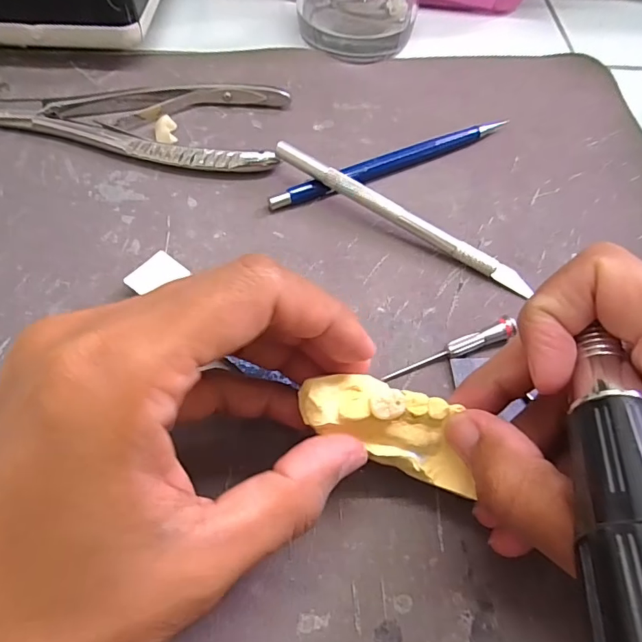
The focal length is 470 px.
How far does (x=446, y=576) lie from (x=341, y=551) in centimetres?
3.4

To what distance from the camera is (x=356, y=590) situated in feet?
0.48

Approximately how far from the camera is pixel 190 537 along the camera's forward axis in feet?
0.36

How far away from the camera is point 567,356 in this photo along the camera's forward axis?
128 mm

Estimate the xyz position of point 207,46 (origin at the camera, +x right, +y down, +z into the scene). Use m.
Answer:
(-0.064, -0.155, 0.265)

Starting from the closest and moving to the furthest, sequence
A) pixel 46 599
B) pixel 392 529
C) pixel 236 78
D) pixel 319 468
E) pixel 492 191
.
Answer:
pixel 46 599 → pixel 319 468 → pixel 392 529 → pixel 492 191 → pixel 236 78

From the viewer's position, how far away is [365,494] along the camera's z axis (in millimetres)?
160

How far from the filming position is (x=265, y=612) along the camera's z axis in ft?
0.47

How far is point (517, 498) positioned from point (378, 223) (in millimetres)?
141

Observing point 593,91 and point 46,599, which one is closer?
point 46,599

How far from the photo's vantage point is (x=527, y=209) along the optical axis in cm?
23.3

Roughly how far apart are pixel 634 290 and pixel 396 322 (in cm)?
9.2

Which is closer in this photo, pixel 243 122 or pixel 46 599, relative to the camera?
pixel 46 599

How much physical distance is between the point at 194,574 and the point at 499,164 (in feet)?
0.77

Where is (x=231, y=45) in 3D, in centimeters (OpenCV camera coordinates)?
(-5.1, -15.8, 27.0)

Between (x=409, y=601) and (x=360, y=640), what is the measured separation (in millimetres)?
19

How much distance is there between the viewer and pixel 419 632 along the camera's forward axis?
0.14 m

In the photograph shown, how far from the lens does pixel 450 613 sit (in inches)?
5.66

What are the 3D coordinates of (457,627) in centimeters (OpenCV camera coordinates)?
(4.1, 9.3, 14.2)

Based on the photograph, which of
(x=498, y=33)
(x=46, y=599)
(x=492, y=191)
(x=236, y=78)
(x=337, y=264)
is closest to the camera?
(x=46, y=599)

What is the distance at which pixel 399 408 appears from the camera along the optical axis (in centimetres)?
14.4

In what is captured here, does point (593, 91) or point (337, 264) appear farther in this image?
point (593, 91)

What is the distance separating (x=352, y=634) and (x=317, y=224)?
0.530 feet
